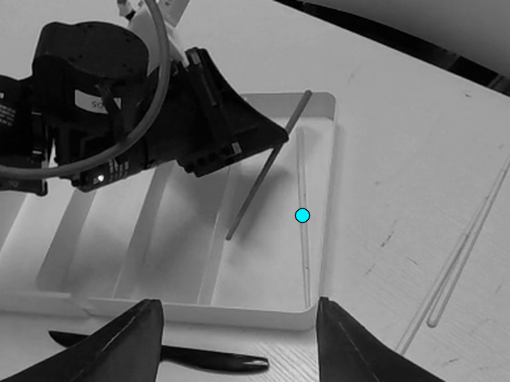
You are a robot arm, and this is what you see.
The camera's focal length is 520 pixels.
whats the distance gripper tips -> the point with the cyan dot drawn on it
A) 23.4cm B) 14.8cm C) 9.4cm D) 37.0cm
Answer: D
